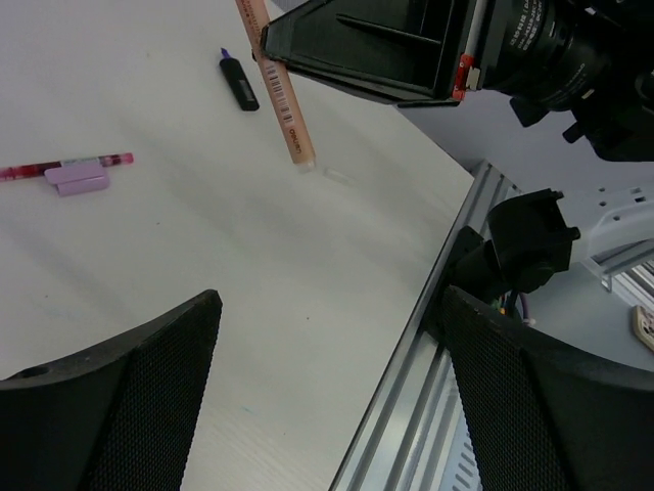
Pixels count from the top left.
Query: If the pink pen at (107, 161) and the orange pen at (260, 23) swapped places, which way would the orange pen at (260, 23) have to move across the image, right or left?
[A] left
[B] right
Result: A
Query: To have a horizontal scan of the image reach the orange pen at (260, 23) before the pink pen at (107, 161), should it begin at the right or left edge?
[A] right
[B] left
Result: A
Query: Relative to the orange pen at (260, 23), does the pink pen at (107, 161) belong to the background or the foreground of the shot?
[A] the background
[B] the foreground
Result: A
